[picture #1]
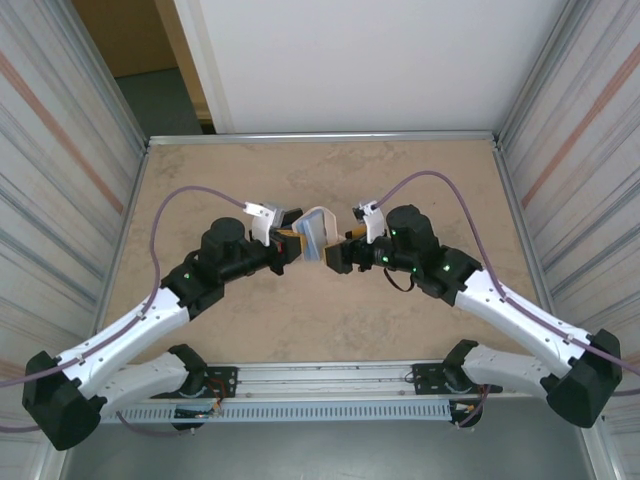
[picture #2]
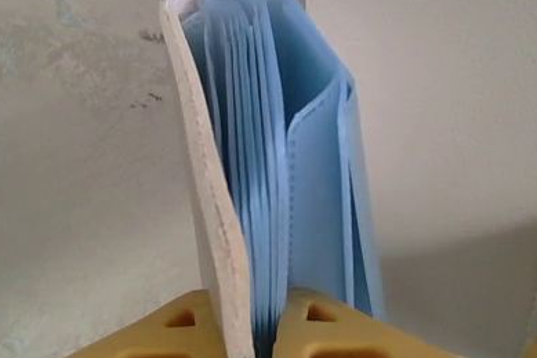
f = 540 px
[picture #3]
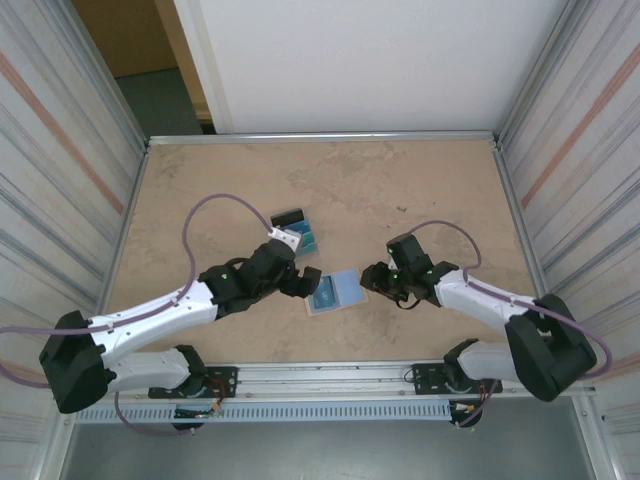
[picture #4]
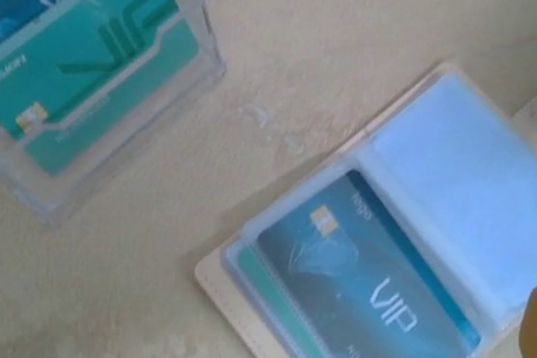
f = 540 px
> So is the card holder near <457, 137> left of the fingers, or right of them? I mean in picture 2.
right
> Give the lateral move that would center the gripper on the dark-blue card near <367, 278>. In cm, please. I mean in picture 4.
right by 4.9 centimetres
